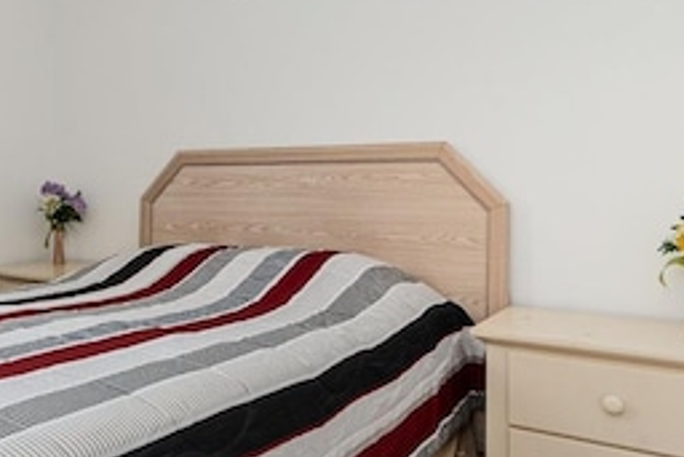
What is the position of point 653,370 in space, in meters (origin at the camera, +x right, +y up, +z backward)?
(0.72, -0.34, -2.03)

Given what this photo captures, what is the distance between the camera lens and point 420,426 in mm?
2158

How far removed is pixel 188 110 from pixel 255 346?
1.70m

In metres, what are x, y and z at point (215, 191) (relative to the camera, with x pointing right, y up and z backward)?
(-0.55, 0.16, -3.11)

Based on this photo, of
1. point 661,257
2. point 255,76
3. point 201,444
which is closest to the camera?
point 201,444

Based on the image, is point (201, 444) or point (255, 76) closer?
point (201, 444)

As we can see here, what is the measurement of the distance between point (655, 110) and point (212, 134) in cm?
163

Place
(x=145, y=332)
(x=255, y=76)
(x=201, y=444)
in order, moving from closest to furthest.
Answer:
(x=201, y=444) → (x=145, y=332) → (x=255, y=76)

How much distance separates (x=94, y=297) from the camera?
2.28 m

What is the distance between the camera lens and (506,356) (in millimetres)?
2181

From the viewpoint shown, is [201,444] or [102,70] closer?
[201,444]

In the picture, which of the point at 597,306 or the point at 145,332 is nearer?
the point at 145,332

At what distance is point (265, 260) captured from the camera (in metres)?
2.53

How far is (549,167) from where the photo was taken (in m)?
2.57

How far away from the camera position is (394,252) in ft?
9.08

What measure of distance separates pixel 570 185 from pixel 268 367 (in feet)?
4.31

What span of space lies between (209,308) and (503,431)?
87 centimetres

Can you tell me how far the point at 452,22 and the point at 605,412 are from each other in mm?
1344

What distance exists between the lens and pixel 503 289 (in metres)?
2.60

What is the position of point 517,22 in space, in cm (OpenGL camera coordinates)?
(54, 68, -258)

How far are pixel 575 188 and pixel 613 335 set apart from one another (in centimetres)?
54

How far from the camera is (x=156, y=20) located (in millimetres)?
3245

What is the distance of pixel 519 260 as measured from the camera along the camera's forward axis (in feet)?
8.59
